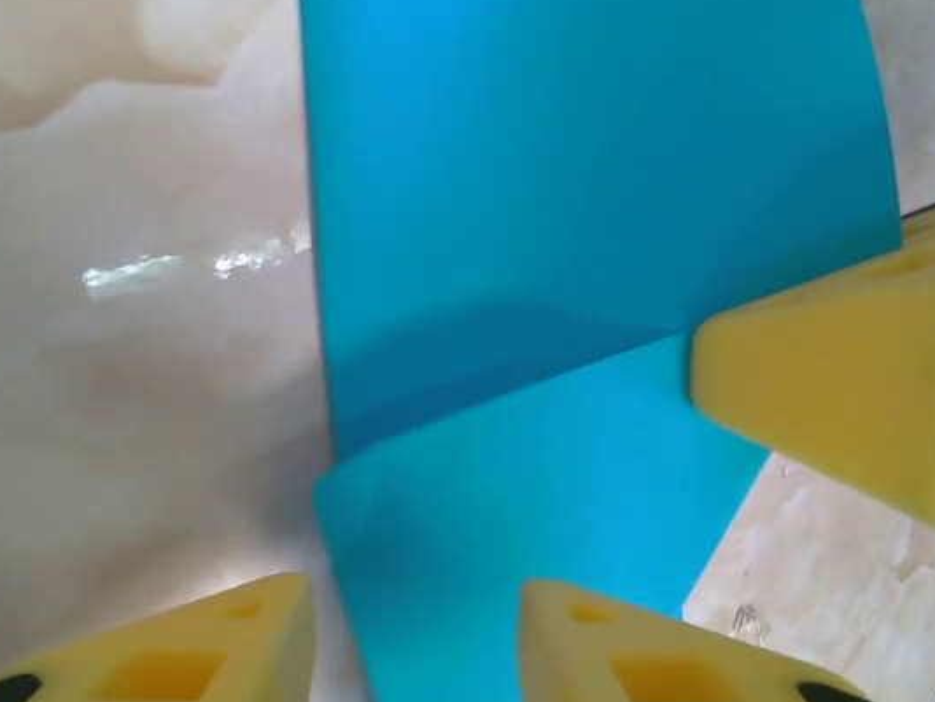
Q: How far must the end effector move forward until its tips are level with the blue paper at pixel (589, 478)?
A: About 4.4 cm.
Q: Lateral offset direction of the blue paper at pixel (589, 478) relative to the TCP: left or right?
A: Right.
